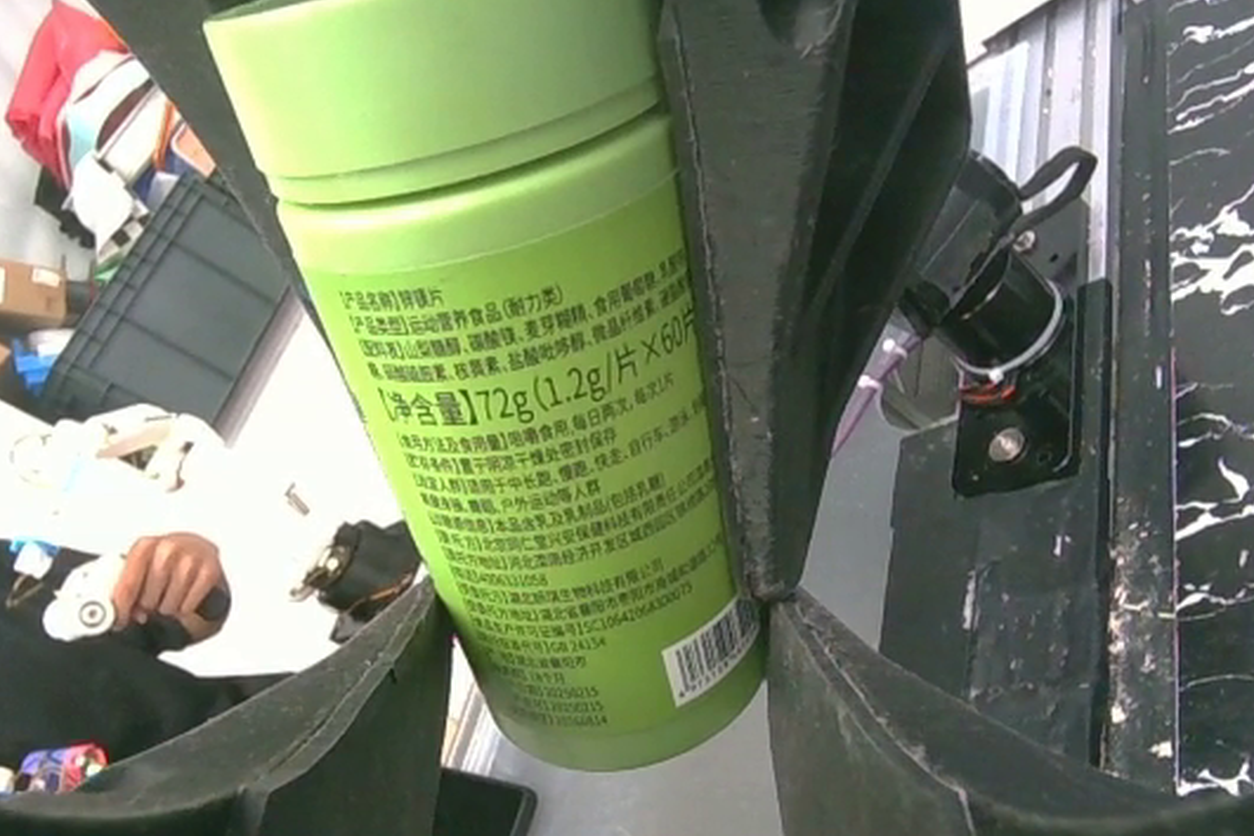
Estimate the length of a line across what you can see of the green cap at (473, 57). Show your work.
Physical size ≈ 4.5 cm
Edges: (242, 124), (657, 4)
Apparent size = sqrt((657 - 242)^2 + (124 - 4)^2) = 432 px
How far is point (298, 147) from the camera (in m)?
0.093
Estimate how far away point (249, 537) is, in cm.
109.1
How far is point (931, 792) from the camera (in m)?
0.071
